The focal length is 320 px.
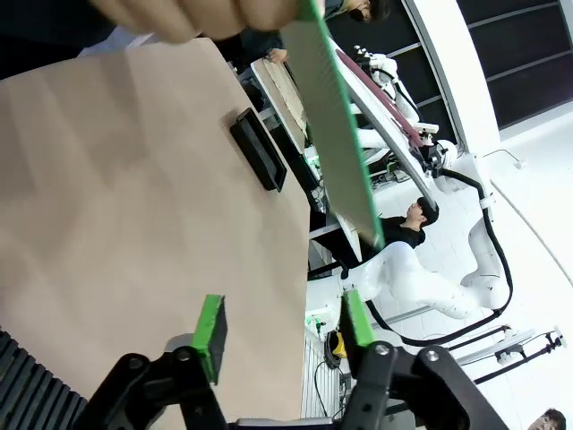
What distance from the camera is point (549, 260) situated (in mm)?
2585

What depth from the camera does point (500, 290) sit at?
0.858m

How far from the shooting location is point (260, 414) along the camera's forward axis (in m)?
0.379

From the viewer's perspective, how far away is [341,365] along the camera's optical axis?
115.4cm

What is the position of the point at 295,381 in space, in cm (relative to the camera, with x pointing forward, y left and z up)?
(50.3, -1.5, -27.2)

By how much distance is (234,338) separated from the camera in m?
0.406

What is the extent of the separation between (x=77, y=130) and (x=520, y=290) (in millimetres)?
3534

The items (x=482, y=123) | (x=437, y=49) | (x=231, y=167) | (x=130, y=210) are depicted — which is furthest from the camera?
(x=482, y=123)

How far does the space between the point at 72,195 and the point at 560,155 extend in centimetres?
505.5

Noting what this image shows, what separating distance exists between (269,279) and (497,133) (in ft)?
16.676

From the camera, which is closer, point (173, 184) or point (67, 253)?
point (67, 253)

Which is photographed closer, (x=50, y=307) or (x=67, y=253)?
(x=50, y=307)

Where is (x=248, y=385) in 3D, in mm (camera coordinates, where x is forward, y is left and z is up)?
(389, 50, -218)

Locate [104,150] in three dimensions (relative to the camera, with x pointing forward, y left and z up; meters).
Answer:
(0.311, 0.199, 0.076)

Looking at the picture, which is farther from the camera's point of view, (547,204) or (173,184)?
(547,204)

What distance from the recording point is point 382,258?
96.2 cm

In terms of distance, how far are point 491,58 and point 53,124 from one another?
500.1cm

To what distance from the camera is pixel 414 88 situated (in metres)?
4.443

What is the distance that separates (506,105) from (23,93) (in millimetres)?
5271

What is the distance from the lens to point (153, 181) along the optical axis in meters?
0.377

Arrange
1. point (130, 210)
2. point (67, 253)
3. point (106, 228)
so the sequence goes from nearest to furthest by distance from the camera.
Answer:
point (67, 253), point (106, 228), point (130, 210)

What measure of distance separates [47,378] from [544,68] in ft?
18.259

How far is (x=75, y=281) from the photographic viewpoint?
0.229 meters
